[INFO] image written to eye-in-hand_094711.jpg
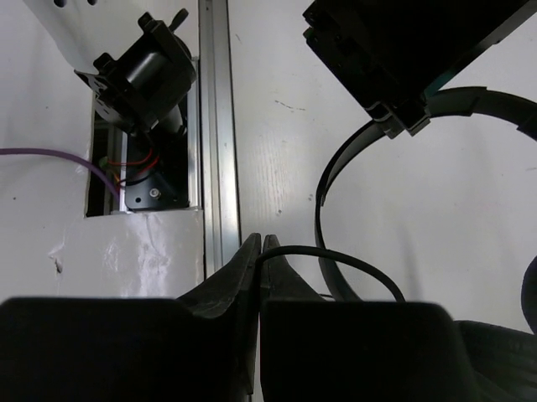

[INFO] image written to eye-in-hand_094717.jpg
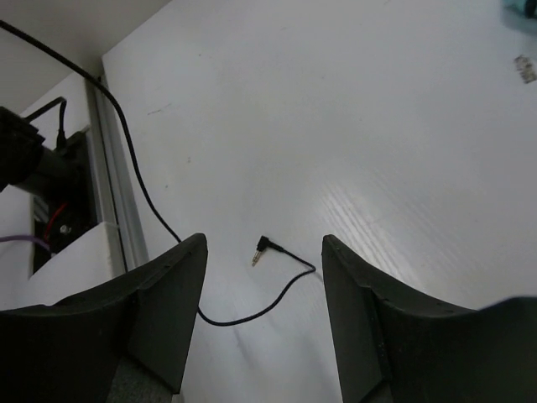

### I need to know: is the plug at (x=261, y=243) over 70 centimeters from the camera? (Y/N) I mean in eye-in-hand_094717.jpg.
N.

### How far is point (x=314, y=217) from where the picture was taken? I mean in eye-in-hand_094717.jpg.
28.7 centimeters.

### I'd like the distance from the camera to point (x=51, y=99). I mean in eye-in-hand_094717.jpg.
60.3 centimeters.

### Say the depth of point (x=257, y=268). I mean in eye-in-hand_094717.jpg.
28.9 centimeters.

